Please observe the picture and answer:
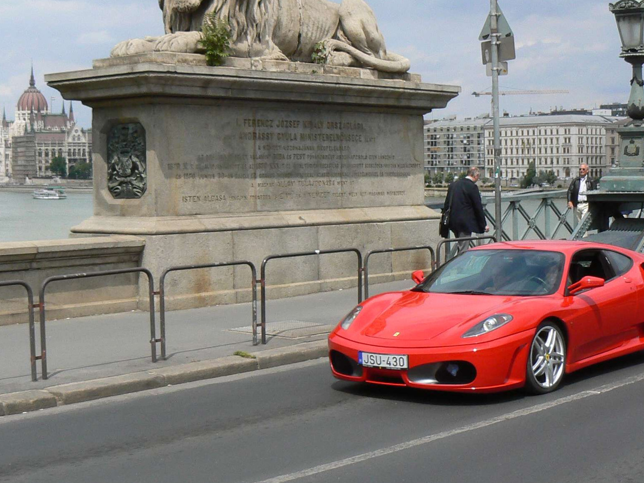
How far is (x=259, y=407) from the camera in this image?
26.9 feet

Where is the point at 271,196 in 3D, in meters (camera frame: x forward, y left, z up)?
(14.28, 0.69, 0.61)

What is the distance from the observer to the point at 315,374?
9614 mm

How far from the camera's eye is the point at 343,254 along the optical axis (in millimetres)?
14922

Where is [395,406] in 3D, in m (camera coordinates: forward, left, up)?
(8.12, -0.56, -1.26)

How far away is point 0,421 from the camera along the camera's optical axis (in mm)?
7858

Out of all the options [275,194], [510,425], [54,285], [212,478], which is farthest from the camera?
[275,194]

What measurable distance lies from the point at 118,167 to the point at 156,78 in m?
1.47

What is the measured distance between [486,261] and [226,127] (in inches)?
203

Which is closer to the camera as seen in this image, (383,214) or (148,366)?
(148,366)

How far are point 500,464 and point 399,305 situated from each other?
111 inches

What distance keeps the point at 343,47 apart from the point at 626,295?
286 inches

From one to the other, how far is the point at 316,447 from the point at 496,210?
7.95 metres

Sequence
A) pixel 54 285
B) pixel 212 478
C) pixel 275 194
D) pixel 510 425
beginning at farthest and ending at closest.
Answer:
pixel 275 194
pixel 54 285
pixel 510 425
pixel 212 478

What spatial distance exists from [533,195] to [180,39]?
9684 mm

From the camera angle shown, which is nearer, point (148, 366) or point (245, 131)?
point (148, 366)

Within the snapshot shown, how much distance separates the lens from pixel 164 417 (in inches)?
311

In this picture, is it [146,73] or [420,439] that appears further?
[146,73]

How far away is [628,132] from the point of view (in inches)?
708

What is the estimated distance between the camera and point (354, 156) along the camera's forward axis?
1547 centimetres

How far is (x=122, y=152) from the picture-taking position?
1337 centimetres

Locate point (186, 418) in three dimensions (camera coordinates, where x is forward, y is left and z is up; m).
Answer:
(7.84, 1.00, -1.30)

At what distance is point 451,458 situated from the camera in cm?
648
